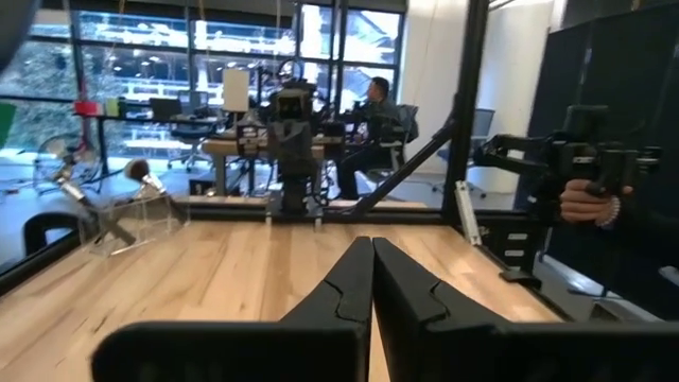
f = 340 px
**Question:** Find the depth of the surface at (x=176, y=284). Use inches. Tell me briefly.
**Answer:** About 19.1 inches from the camera.

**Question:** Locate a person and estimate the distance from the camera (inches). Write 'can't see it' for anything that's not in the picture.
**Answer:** (x=373, y=106), 111.8 inches

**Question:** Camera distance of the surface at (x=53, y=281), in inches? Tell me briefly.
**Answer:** Around 18.5 inches.

